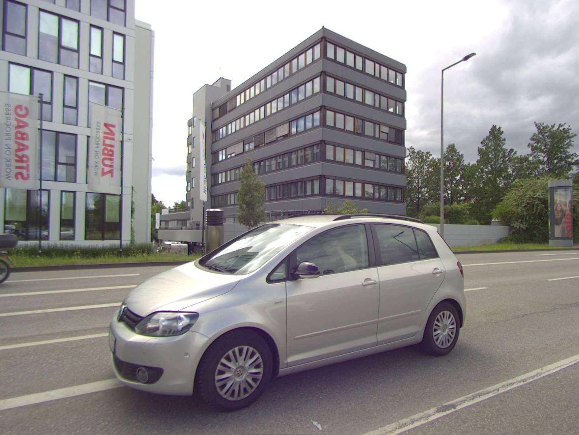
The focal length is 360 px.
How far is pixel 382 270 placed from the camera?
3676 mm

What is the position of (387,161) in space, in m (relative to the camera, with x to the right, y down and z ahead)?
(11.37, -6.29, 41.65)

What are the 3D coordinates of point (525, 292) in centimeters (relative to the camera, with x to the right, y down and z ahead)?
(536, 163, 809)

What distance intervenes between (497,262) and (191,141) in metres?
55.1

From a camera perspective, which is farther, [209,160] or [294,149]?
[209,160]

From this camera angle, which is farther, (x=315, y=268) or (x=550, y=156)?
(x=550, y=156)

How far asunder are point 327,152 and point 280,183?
7050 mm

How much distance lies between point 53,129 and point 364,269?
968 inches

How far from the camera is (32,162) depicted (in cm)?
1592

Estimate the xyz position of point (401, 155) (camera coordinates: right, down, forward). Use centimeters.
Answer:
(1352, -720, 4321)

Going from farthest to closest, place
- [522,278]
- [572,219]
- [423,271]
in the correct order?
[572,219] → [522,278] → [423,271]

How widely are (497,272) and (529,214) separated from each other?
81.6 feet

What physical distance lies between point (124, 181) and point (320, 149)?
18.8 m

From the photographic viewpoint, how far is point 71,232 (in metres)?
22.4

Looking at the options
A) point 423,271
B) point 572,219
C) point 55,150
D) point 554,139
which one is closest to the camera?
point 423,271

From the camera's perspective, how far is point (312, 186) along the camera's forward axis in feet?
120

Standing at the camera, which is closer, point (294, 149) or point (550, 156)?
point (294, 149)

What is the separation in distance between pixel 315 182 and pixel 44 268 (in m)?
28.9

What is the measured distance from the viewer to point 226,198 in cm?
5268

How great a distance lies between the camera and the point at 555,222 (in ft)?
87.4

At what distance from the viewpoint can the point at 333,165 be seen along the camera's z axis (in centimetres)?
3628

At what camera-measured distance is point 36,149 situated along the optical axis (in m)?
16.0

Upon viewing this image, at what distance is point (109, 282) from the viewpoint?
25.5ft
